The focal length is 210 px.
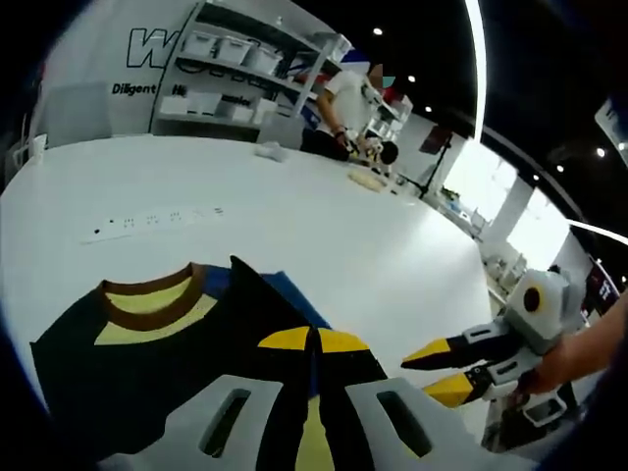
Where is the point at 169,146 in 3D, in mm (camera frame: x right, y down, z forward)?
(-480, -286, 501)

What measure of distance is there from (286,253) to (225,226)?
0.109 meters

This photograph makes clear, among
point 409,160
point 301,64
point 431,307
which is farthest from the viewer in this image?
point 409,160

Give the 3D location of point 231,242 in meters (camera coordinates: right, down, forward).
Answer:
(-0.128, 0.011, 0.288)

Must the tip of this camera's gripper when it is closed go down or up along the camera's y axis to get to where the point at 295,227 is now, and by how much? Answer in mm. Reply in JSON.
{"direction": "up", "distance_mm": 66}

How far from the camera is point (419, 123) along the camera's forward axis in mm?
4506

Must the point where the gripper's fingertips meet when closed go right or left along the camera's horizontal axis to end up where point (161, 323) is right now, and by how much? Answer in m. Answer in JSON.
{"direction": "left", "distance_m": 0.145}

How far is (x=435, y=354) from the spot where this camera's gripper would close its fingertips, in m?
0.119

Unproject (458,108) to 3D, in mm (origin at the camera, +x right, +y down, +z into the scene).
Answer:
(3211, -2892, 3277)

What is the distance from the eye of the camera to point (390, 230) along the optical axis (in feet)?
2.024

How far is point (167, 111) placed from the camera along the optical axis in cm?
115.8

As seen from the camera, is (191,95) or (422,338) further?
(191,95)

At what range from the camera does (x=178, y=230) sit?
25.7 centimetres

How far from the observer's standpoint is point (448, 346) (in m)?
0.142

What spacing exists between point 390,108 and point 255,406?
4.186 meters

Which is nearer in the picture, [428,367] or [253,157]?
[428,367]

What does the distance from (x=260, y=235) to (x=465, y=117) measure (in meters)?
5.487

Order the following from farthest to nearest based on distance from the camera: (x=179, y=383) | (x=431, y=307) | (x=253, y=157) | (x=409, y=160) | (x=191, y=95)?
(x=409, y=160), (x=191, y=95), (x=253, y=157), (x=431, y=307), (x=179, y=383)

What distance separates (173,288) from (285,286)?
0.135 metres

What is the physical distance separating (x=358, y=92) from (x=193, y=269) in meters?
1.481

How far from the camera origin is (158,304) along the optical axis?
155 millimetres

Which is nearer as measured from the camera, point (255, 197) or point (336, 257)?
point (336, 257)

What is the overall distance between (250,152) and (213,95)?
155.2 cm

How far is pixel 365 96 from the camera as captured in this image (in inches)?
48.77

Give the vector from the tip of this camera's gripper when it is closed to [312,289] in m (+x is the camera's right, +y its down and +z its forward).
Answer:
(-0.005, 0.024, 0.154)

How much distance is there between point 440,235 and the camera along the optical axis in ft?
2.808

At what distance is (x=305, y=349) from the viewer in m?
0.083
